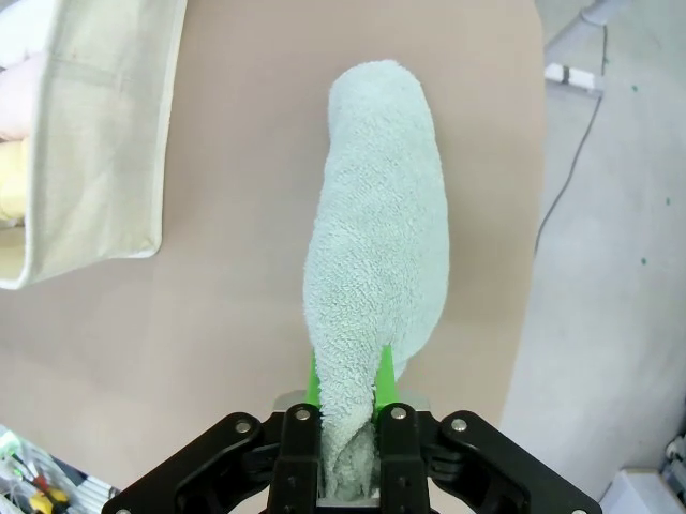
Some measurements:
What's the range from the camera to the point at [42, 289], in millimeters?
Approximately 355 mm.
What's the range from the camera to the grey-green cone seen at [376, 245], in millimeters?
Approximately 155 mm.
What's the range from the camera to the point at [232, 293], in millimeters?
Approximately 318 mm.
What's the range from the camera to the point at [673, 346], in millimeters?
Approximately 1096 mm.
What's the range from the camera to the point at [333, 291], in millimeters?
Approximately 140 mm.
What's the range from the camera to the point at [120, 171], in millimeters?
Approximately 249 mm.
